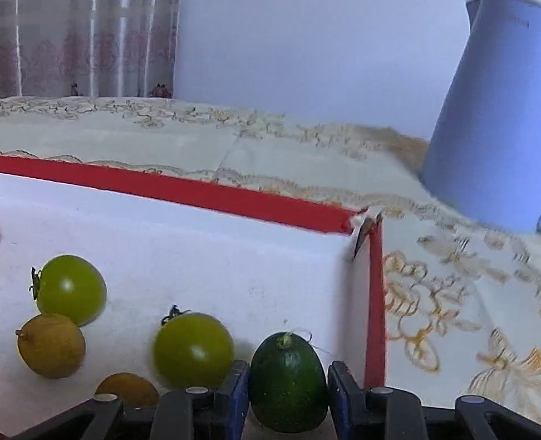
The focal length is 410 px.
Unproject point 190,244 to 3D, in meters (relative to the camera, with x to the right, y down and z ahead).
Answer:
(-0.051, 0.015, 0.261)

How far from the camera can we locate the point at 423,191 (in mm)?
411

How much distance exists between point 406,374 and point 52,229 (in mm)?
241

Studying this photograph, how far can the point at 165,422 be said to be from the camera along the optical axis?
0.076 m

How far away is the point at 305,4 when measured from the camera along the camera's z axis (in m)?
0.998

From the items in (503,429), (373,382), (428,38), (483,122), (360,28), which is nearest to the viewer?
(503,429)

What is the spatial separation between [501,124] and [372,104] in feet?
2.357

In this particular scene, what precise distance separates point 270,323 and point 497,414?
147mm

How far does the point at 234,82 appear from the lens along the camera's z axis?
3.905 feet

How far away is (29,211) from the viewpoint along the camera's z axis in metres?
0.274

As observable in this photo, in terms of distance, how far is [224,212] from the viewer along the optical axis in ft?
0.884

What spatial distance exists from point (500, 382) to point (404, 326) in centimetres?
6.6

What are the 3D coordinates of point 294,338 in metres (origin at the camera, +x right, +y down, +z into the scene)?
(0.008, 0.037, 0.128)

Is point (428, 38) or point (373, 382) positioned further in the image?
point (428, 38)

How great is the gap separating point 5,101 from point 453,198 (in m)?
0.655

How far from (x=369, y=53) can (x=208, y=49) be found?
49.3 centimetres

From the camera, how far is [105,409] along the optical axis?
0.079 m

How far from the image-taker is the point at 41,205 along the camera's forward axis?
0.283 m

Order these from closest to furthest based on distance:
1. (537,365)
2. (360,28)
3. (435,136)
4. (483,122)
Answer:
(537,365)
(483,122)
(435,136)
(360,28)

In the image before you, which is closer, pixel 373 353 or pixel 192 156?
pixel 373 353

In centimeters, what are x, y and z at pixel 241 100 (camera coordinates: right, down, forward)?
(-8.8, -35.6, 120.2)

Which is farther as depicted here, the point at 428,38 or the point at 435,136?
the point at 428,38

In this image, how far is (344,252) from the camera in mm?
263
